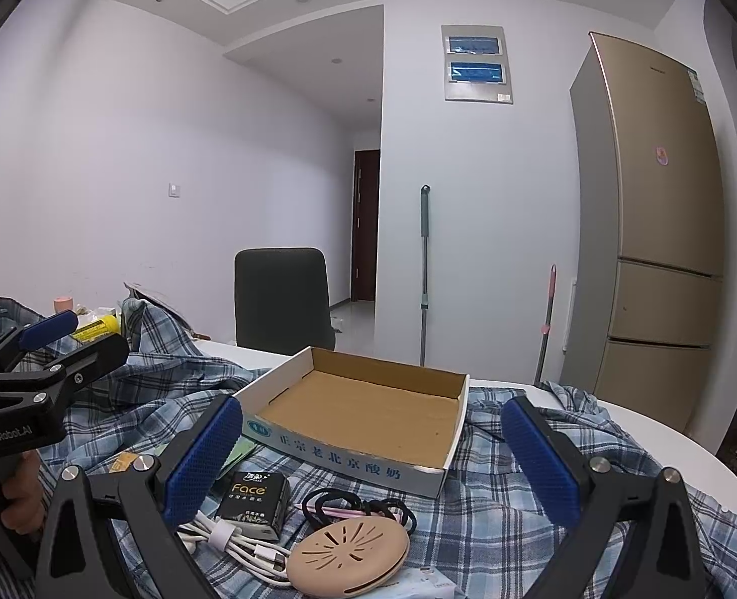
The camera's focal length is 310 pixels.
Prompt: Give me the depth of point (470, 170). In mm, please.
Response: Approximately 1265 millimeters.

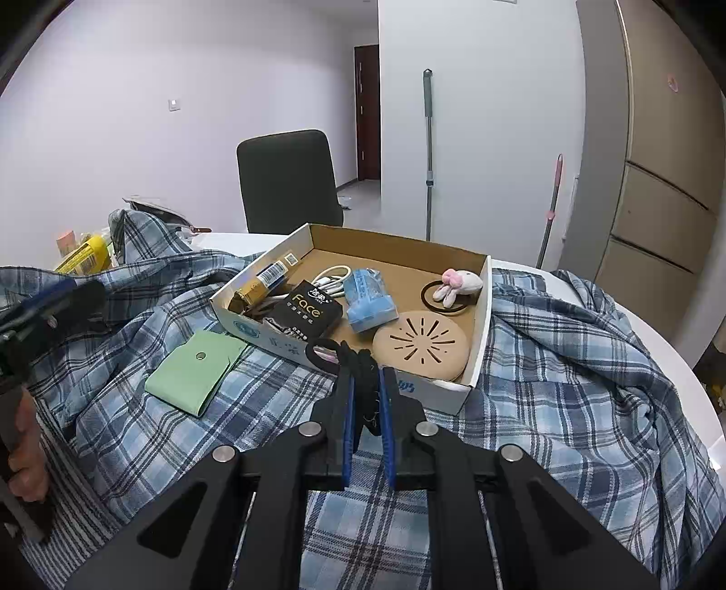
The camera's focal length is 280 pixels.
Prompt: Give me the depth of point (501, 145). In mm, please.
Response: Approximately 976 millimeters.

